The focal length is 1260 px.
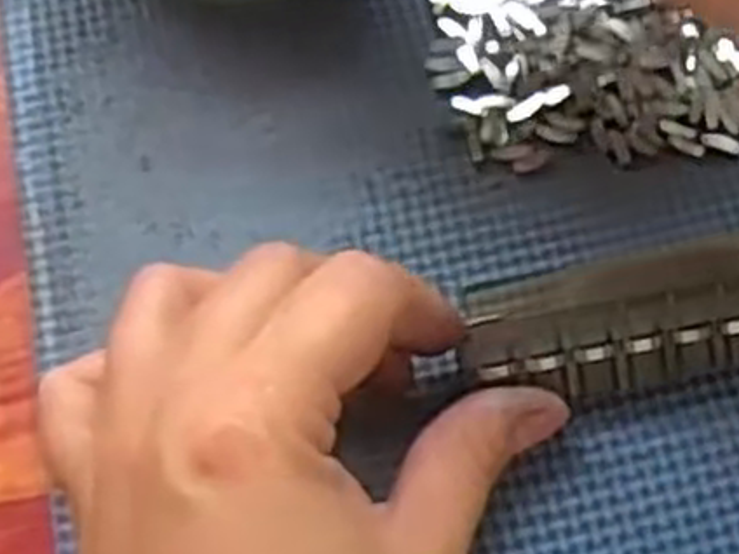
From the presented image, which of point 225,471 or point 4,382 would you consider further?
point 4,382

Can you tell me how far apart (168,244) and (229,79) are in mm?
48

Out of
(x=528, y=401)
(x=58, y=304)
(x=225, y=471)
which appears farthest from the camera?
(x=58, y=304)

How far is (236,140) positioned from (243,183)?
1.3 centimetres

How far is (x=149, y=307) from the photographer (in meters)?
0.277

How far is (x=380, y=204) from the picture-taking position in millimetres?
315

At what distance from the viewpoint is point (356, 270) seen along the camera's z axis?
252 millimetres

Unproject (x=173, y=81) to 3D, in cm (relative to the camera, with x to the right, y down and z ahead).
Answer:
(-5.1, -5.2, 33.4)

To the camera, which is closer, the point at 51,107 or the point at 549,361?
the point at 549,361

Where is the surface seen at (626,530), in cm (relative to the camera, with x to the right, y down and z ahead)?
(5.8, 5.7, 28.5)

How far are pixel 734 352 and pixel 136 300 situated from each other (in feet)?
0.444

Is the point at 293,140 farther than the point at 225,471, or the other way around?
the point at 293,140

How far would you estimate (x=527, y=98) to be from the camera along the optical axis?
1.050ft

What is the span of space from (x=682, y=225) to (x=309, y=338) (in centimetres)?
11.7

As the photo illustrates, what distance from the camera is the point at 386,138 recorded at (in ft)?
1.055

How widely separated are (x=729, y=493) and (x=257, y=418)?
0.393 ft

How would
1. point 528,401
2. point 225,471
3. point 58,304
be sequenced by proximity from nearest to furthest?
point 225,471, point 528,401, point 58,304

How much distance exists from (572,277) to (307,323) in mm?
89

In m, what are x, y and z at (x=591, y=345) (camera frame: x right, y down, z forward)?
(0.050, 0.016, 0.285)

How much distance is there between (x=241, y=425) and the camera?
230 millimetres

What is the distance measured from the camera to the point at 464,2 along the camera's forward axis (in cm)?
33.3

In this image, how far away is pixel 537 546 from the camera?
284 millimetres

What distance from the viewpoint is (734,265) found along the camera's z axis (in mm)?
304
